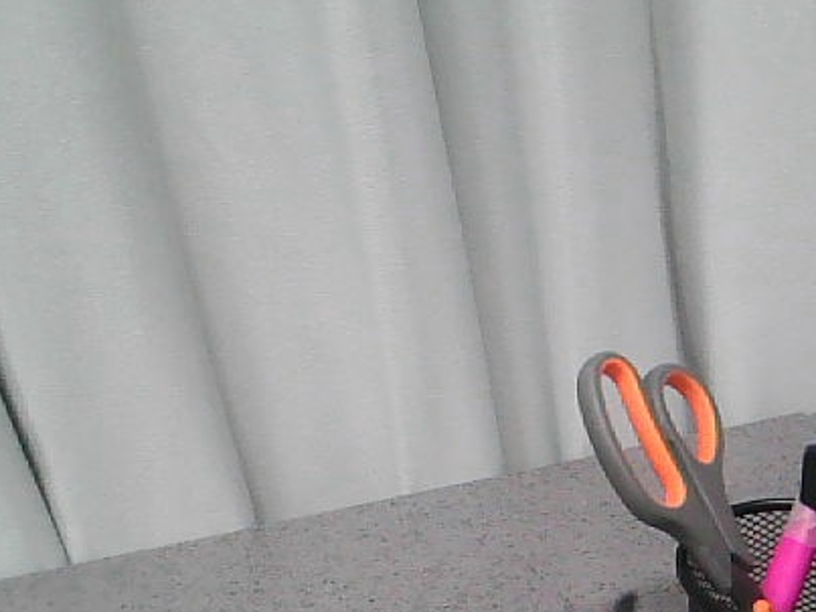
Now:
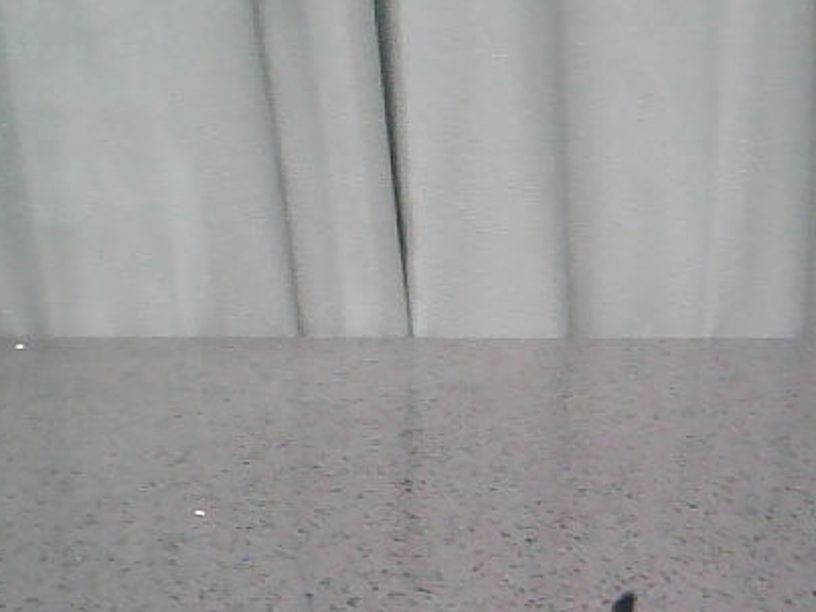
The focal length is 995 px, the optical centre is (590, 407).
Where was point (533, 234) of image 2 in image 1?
[191, 431]
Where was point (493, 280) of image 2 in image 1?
[154, 486]
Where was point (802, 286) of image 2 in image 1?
[494, 427]
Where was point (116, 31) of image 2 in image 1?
out of view
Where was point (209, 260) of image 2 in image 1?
out of view
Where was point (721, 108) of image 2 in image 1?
[375, 278]
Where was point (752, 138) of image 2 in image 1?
[413, 303]
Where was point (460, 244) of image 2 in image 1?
[105, 458]
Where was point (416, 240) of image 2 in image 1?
[49, 464]
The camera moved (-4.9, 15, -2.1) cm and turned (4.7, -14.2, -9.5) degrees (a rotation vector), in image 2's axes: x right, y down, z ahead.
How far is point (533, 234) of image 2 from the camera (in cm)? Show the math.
In image 1: (191, 431)
Lens distortion: small
Corrected for the turn = (191, 431) rotated by (-4.7, 14.2, 9.5) degrees = (450, 466)
Shift in y = 466 - 234 = 232 px
Pixels from centre = 466 - 407 = 59 px
Depth = (focal length * move down - pixels from centre * move ahead) / shift = (995 * 15 - 59 * (-2.1)) / 232 = (14925 - (-123.9)) / 232 = 15048.9 / 232 = 64.9 cm
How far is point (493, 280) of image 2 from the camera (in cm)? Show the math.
In image 1: (154, 486)
Lens distortion: small
Corrected for the turn = (154, 486) rotated by (-4.7, 14.2, 9.5) degrees = (408, 511)
Shift in y = 511 - 280 = 231 px
Pixels from centre = 511 - 407 = 104 px
Depth = (focal length * move down - pixels from centre * move ahead) / shift = (995 * 15 - 104 * (-2.1)) / 231 = (14925 - (-218.4)) / 231 = 15143.4 / 231 = 65.6 cm
